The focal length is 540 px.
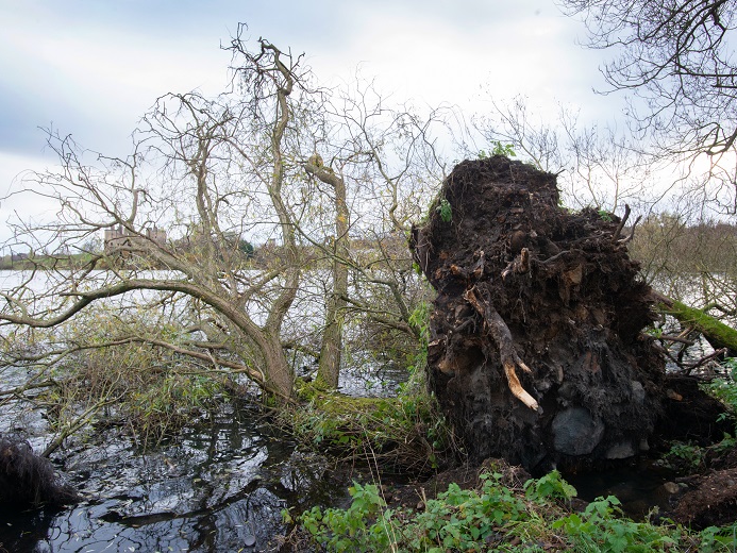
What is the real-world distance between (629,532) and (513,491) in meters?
1.18

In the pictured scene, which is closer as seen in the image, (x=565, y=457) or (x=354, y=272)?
(x=565, y=457)

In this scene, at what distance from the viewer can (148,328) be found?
8387 millimetres

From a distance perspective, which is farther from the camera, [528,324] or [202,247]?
[202,247]

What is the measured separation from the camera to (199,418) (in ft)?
29.2

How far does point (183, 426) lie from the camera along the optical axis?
8.50 m

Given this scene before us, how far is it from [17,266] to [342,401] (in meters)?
4.95

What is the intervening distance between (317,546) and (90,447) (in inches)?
178

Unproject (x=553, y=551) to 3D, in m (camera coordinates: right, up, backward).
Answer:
(1.02, -1.51, -2.95)

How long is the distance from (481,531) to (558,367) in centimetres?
276

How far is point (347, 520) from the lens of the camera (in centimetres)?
356

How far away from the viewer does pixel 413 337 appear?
8816mm

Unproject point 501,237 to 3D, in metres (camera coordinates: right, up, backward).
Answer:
(1.48, 0.43, -5.96)

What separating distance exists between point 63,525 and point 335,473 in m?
2.87

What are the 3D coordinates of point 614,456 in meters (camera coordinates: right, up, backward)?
(2.71, -1.99, -5.89)

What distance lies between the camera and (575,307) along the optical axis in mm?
5922

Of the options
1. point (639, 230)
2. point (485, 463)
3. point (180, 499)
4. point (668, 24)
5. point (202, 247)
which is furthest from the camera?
point (639, 230)

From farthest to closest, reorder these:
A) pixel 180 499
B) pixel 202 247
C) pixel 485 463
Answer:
pixel 202 247 → pixel 180 499 → pixel 485 463

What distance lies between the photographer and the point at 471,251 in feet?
20.1

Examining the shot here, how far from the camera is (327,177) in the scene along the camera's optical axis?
9163mm

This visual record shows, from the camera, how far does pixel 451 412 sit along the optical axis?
589 cm

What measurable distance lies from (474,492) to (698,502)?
78.2 inches

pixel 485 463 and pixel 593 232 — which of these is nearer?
pixel 485 463
